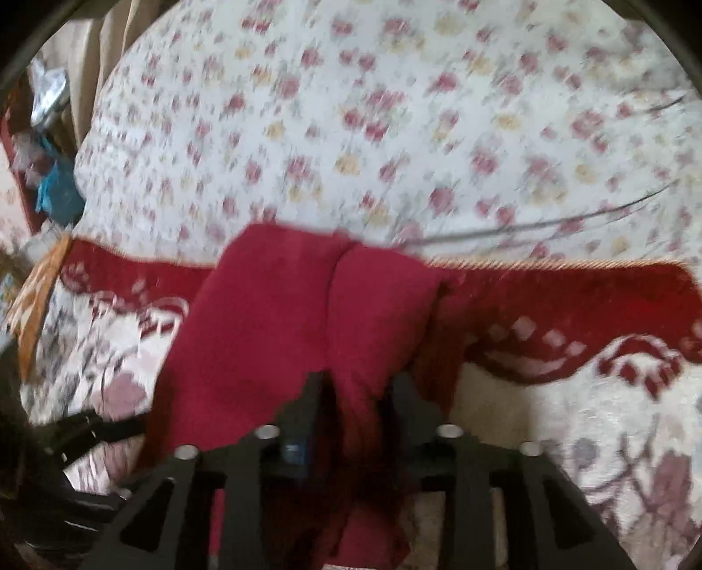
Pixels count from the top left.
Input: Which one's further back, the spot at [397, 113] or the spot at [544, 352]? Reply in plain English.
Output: The spot at [397, 113] is deeper.
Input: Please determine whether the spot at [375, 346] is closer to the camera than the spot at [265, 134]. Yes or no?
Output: yes
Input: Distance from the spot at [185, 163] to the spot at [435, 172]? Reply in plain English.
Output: Approximately 347 millimeters.
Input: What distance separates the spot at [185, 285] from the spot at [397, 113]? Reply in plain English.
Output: Roughly 345 millimeters.
